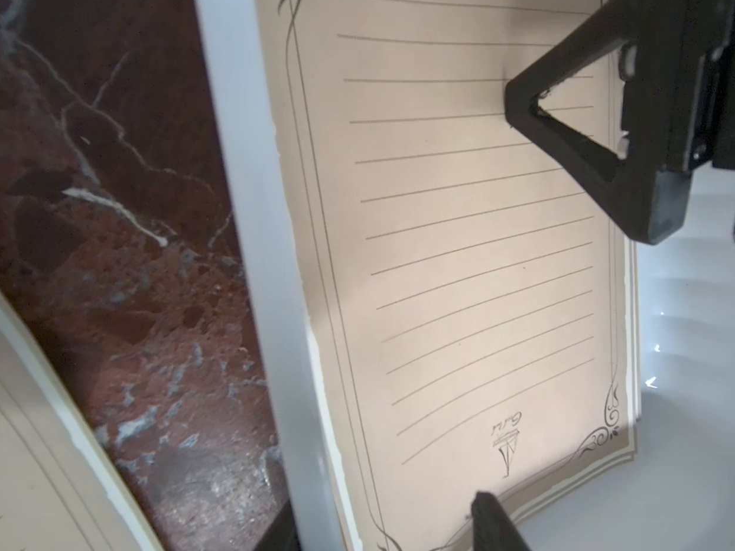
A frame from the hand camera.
Pixel (94, 381) is at a depth of 5 inches.
Pixel (204, 320) sits 5 inches from the camera.
Pixel (537, 494) and pixel (204, 320) sit about 7 inches from each other.
Comparing pixel (427, 433) and pixel (391, 59), the smaller distance from the camera belongs to pixel (391, 59).
